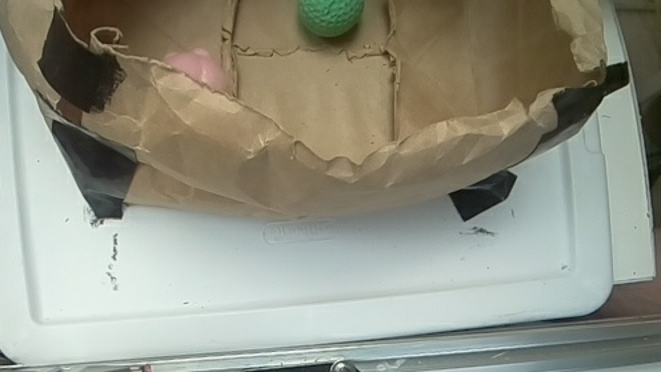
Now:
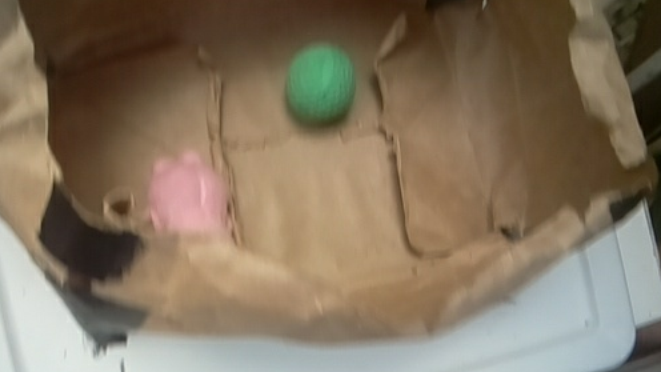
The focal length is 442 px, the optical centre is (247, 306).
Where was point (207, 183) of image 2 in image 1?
[209, 72]
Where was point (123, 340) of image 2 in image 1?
[119, 215]
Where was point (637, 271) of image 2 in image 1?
[625, 227]
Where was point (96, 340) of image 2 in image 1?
[95, 212]
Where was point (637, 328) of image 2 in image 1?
[616, 283]
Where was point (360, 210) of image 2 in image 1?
[354, 124]
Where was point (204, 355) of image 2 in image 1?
[190, 239]
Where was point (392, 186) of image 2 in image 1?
[388, 105]
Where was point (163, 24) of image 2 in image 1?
out of view
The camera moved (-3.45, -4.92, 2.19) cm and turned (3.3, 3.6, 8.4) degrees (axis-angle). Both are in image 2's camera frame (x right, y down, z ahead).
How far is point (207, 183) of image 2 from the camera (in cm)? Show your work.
Match in image 1: (209, 72)
Lens distortion: small
With the camera's turn undone = (209, 72) rotated by (-3.3, -3.6, -8.4) degrees = (151, 111)
Parallax in y = 111 - 183 = -72 px
Pixels from centre = 111 - 306 = -195 px
Depth = (focal length × move down - pixels from centre × move ahead) / parallax = (442 × (-4.92) - (-195) × 2.19) / (-72) = (-2174.64 - (-427.05)) / (-72) = -1747.59 / (-72) = 24.3 cm
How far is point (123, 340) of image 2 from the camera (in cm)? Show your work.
Match in image 1: (119, 215)
Lens distortion: small
With the camera's turn undone = (119, 215) rotated by (-3.3, -3.6, -8.4) degrees = (79, 261)
Parallax in y = 261 - 340 = -79 px
Pixels from centre = 261 - 306 = -45 px
Depth = (focal length × move down - pixels from centre × move ahead) / parallax = (442 × (-4.92) - (-45) × 2.19) / (-79) = (-2174.64 - (-98.55)) / (-79) = -2076.09 / (-79) = 26.3 cm
